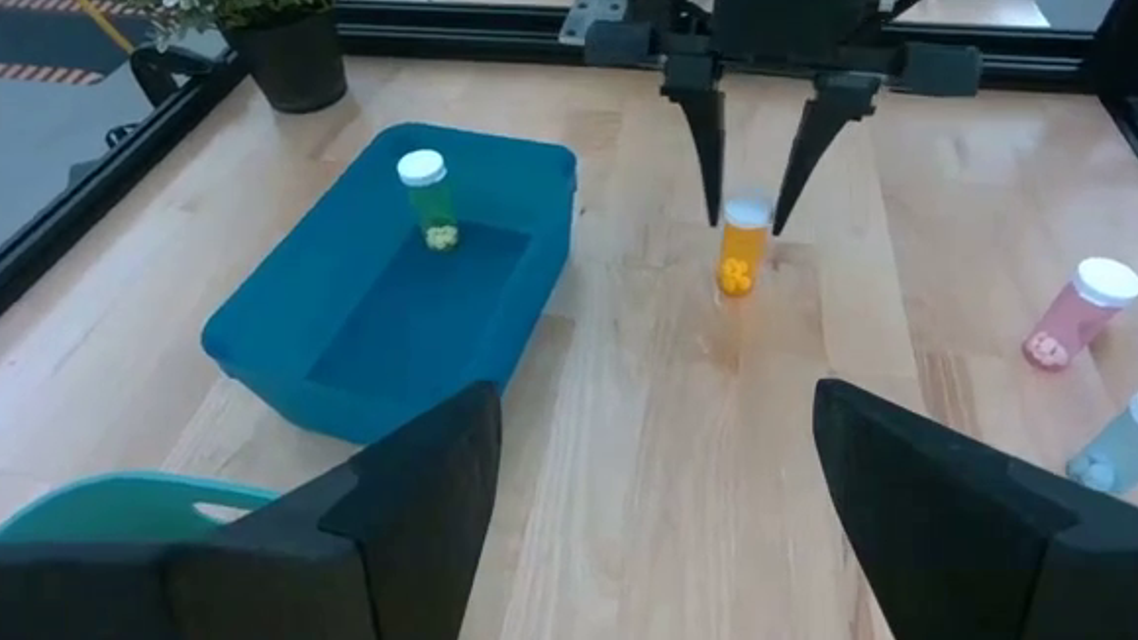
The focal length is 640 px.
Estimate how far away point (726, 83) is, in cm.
53.1
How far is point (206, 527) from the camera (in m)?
0.235
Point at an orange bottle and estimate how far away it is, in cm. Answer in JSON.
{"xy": [744, 254], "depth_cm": 35.1}
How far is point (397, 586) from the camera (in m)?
0.066
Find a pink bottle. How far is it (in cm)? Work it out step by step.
Pixel: (1070, 315)
Opposite edges: (1028, 359), (1124, 263)
Apparent size = sqrt((1124 - 1028)**2 + (359 - 263)**2) = 136 px
Physical size ~ 6.6 cm
Depth = focal length * physical size / apparent size = 640 * 6.6 / 136 = 31.1 cm
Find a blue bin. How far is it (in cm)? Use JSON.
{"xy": [344, 334], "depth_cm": 36.2}
